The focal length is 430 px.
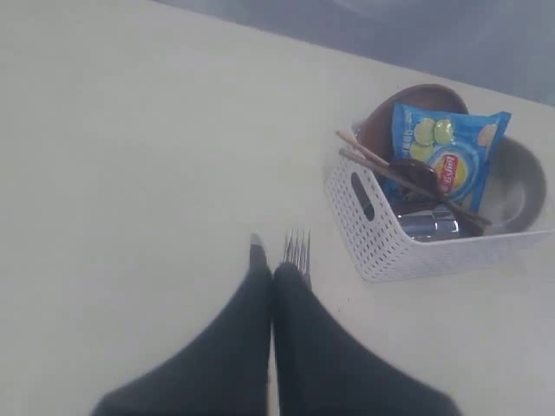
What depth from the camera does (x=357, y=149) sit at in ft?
1.261

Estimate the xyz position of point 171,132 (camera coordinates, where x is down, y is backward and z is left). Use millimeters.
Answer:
(-62, -467, 115)

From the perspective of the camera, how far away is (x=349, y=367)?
0.064 metres

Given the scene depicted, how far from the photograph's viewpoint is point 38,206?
1.202 feet

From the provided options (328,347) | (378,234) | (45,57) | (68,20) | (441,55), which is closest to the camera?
(328,347)

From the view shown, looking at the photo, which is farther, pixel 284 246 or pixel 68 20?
pixel 68 20

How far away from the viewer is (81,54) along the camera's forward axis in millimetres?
492

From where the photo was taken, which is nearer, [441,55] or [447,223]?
[447,223]

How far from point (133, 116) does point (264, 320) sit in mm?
421

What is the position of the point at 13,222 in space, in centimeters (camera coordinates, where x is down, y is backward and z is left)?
(2.7, -35.1, 21.4)

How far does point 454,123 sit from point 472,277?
182mm

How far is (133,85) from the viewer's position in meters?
0.490

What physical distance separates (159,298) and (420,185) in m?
0.255

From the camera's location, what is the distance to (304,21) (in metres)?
0.699

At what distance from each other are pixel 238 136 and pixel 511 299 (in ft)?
1.187

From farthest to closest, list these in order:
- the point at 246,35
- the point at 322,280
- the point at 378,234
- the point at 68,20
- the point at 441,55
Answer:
the point at 441,55, the point at 246,35, the point at 68,20, the point at 322,280, the point at 378,234

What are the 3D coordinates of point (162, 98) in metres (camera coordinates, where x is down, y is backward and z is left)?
(-0.105, -0.494, 0.131)

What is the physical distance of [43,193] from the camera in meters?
0.375

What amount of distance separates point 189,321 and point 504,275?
374 mm

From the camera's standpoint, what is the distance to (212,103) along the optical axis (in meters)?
0.517

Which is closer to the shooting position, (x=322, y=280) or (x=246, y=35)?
(x=322, y=280)

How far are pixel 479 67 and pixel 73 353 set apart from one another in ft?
2.616

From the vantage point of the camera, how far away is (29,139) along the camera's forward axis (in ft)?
1.322
